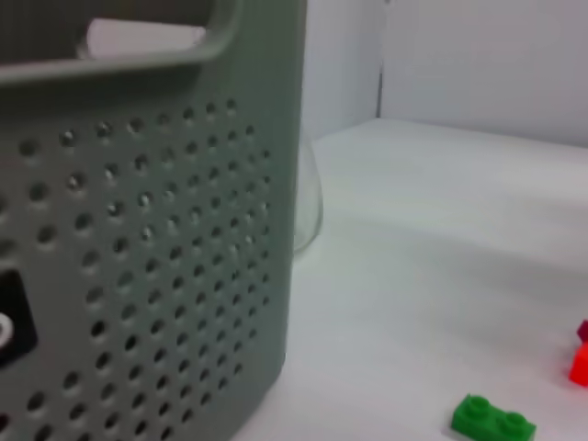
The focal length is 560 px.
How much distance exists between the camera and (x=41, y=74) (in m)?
0.113

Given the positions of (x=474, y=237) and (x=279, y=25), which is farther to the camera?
(x=474, y=237)

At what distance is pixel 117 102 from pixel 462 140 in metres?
0.664

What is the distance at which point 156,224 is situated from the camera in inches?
6.29

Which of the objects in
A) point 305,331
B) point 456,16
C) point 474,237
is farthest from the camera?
point 456,16

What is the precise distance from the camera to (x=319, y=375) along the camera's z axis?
28.1 centimetres

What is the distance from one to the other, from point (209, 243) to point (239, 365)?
6.1cm

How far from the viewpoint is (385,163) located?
63.4cm

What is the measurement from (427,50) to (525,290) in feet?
1.716

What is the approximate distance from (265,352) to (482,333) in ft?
0.478

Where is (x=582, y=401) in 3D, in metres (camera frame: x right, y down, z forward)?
(0.140, 0.084, 0.268)

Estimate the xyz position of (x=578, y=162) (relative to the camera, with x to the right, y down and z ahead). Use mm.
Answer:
(335, -73, 653)

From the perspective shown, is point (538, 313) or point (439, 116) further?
point (439, 116)

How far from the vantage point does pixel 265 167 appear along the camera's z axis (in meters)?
0.202

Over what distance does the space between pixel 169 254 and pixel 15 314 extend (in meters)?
0.049

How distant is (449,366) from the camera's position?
0.291 meters

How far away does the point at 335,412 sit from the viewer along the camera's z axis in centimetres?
25.6

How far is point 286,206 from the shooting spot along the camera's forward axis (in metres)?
0.222

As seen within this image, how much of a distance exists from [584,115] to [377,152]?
0.933 feet

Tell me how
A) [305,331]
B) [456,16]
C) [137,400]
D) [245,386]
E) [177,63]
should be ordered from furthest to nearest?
[456,16] > [305,331] > [245,386] > [137,400] > [177,63]

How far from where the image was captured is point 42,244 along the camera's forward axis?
130mm

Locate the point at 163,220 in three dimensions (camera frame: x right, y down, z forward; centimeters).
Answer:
(-3.6, -0.1, 16.2)

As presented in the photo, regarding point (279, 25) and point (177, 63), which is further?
point (279, 25)
